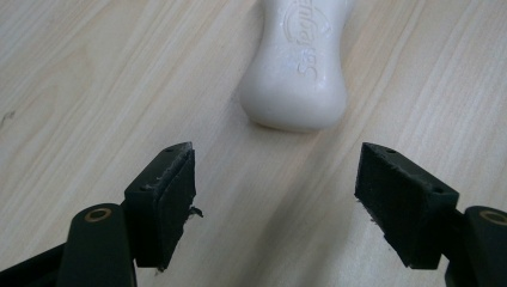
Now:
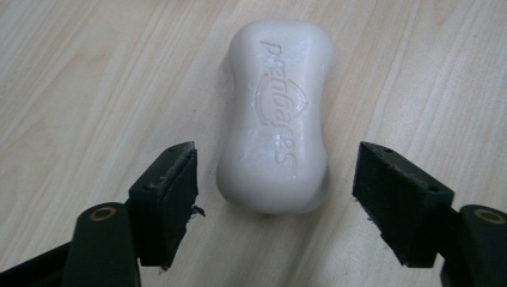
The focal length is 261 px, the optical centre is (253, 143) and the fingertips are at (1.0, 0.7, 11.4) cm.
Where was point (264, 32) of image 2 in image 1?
out of view
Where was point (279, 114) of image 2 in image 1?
[304, 34]
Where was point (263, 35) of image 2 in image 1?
out of view
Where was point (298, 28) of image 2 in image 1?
out of view
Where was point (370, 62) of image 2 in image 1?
[387, 19]
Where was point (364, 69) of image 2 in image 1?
[380, 25]
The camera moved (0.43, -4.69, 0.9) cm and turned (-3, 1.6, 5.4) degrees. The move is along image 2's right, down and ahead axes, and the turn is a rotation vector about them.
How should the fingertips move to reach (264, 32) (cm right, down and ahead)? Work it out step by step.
In image 1: out of view, so can't triangulate
Depth ≈ 11.9 cm
Right of the camera = (x - centre x) * depth / focal length = (264 - 253) * 11.9 / 261 = 0.5 cm
Down from the camera = (y - centre y) * depth / focal length = (32 - 143) * 11.9 / 261 = -5.1 cm
Offset = (right, down, depth) - fingertips = (0.5, -5.1, 11.9) - (1.0, 0.7, 11.4) = (-0.5, -5.8, 0.5) cm
Would the fingertips close on that exact spot? no
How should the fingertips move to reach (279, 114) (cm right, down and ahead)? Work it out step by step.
In image 1: (304, 34)
Lens distortion: small
Corrected for the turn = (304, 34) rotated by (3, -1.6, -5.4) degrees = (286, 14)
Disparity in y = 14 - 114 = -100 px
Pixels from centre = 14 - 143 = -129 px
Depth = (focal length * move down - pixels from centre * move ahead) / disparity = (261 * (-4.69) - (-129) * 0.9) / (-100) = (-1224.09 - (-116.1)) / (-100) = -1107.99 / (-100) = 11.1 cm
Right of the camera = (x - centre x) * depth / focal length = (279 - 253) * 11.1 / 261 = 1.1 cm
Down from the camera = (y - centre y) * depth / focal length = (114 - 143) * 11.1 / 261 = -1.2 cm
Offset = (right, down, depth) - fingertips = (1.1, -1.2, 11.1) - (1.0, 0.7, 11.4) = (0.1, -1.9, -0.3) cm
Would the fingertips close on that exact spot? no
